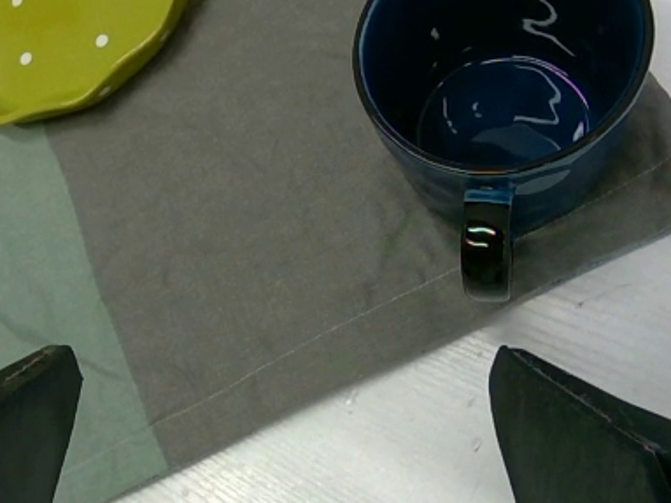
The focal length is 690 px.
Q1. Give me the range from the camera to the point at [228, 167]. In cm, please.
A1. 32.2 cm

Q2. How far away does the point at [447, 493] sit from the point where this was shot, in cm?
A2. 26.9 cm

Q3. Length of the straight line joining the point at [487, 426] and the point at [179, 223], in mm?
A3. 164 mm

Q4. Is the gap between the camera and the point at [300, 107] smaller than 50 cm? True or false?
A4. True

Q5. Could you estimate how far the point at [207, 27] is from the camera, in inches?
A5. 13.5 in

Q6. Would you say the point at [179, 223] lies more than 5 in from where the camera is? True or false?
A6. True

